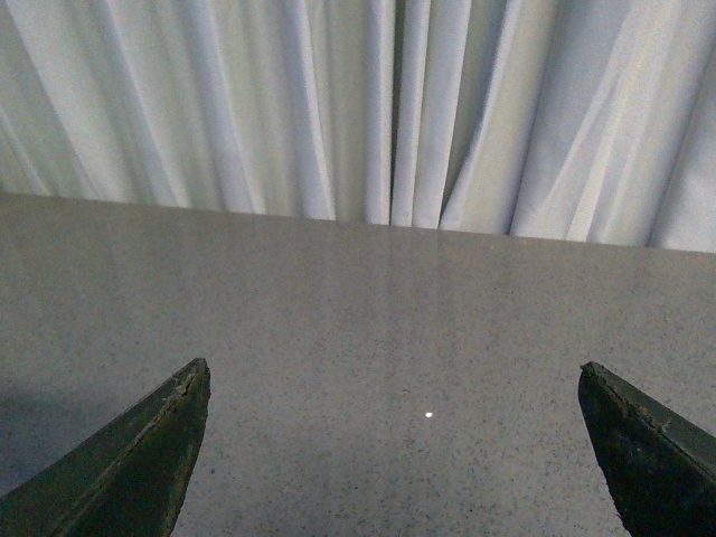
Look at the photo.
- Report the depth value at the spot at (366, 403).
- 38.1 centimetres.
- How far off is the spot at (129, 197) from whoever took this picture?
- 78.9 centimetres.
- Estimate depth: the spot at (35, 483).
- 6.3 centimetres.
- Give me the range from the camera to the spot at (161, 166).
- 71.2 centimetres.
- Depth estimate for the spot at (215, 469), please.
- 33.0 centimetres.
